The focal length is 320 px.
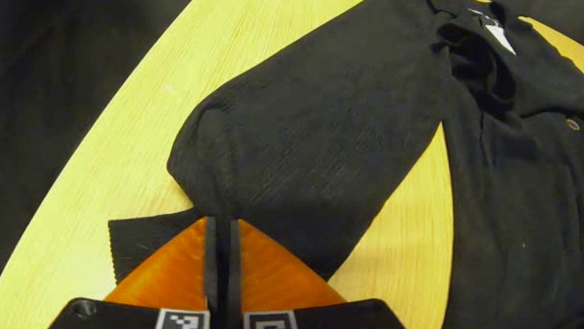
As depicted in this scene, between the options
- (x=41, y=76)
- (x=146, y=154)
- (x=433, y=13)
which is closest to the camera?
(x=146, y=154)

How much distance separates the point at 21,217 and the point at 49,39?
424 millimetres

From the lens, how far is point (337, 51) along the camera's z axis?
0.24m

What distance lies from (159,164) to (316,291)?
110mm

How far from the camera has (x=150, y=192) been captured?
0.476 ft

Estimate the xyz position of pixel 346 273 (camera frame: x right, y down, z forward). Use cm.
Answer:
(2.9, 6.2, 14.4)

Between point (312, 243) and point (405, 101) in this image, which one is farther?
point (405, 101)

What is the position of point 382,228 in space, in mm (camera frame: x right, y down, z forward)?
(50, 41, 162)

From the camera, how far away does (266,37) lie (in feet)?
0.79

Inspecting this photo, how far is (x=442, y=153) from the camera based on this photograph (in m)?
0.20

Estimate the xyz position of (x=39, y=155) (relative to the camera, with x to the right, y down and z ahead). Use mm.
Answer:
(-511, 9, 477)

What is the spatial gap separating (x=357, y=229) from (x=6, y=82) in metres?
0.55

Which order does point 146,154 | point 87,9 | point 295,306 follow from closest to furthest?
point 295,306 < point 146,154 < point 87,9

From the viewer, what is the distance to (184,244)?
11.5cm

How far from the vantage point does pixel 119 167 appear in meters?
0.15

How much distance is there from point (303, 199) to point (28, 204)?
61.5cm

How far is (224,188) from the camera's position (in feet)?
0.50

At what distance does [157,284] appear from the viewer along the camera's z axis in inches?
3.50

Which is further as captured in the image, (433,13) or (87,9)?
(87,9)

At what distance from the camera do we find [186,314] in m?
0.07

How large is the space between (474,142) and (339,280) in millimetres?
148

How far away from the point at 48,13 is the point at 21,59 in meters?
0.13

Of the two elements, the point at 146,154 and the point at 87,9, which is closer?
the point at 146,154
